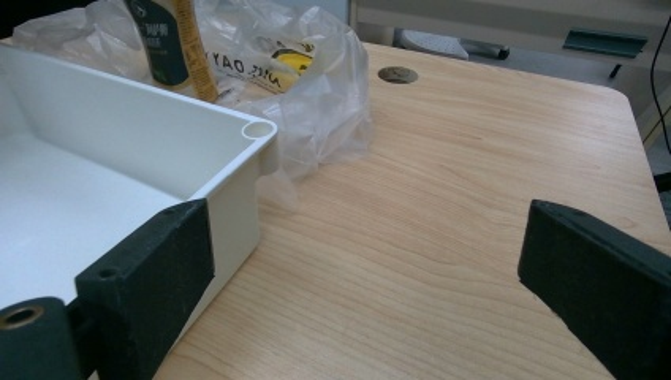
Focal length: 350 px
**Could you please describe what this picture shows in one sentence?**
Two black gripper fingers frame a light wood-grain table with a white open bin on the left and a crumpled, translucent plastic bag behind it.

**How far back from the lens is the bag at pixel (309,72)?**
approximately 26.1 cm

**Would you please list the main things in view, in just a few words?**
White bin, plastic bag, dark-and-tan container, wooden table, black gripper fingers

**Estimate the distance from the camera to point (255,21).**
approximately 35.0 cm

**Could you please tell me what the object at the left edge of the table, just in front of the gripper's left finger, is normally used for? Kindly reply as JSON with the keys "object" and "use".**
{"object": "white open-topped bin", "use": "holding or storing items"}

